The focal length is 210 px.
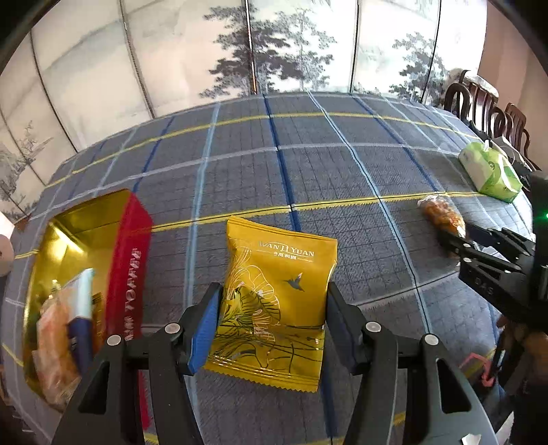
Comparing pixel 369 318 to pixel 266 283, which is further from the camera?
pixel 369 318

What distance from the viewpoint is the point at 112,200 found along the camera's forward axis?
183 millimetres

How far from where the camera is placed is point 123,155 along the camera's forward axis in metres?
0.312

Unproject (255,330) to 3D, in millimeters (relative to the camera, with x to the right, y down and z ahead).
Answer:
(-9, 49, 96)

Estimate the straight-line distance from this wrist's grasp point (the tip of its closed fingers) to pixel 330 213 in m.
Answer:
0.110

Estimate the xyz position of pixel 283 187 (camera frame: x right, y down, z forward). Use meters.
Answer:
(0.011, -0.051, 0.231)

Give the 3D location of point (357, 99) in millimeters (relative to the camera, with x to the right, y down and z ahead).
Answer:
(197, -312, 392)

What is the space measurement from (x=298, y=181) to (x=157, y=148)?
0.256 m

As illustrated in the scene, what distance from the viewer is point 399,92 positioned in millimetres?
817

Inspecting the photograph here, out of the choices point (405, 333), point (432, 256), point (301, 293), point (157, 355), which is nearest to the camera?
point (157, 355)

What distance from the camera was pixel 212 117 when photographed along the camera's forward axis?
35.0 cm

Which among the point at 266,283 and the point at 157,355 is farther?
the point at 266,283

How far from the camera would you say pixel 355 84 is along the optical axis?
812mm

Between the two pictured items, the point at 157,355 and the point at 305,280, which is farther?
the point at 305,280

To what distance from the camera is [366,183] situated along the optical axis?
0.757 ft

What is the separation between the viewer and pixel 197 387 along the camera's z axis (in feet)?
0.403

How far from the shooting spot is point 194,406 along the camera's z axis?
0.113m

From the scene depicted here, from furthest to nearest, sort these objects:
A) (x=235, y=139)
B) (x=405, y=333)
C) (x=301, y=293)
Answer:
(x=235, y=139) → (x=405, y=333) → (x=301, y=293)

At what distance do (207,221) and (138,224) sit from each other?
0.238ft

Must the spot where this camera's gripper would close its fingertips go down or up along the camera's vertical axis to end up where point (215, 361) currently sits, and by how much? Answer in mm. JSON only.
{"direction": "down", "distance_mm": 31}

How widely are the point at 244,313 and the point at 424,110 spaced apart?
25.79 inches

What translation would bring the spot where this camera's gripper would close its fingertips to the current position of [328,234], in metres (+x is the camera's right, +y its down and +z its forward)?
(0.052, -0.033, 0.063)

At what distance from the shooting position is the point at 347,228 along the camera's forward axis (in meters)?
0.197

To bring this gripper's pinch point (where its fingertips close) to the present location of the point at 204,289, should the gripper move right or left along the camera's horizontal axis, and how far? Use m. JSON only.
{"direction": "left", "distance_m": 0.059}

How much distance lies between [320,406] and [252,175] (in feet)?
0.795

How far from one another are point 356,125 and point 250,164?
208mm

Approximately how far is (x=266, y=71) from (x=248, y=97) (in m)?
0.465
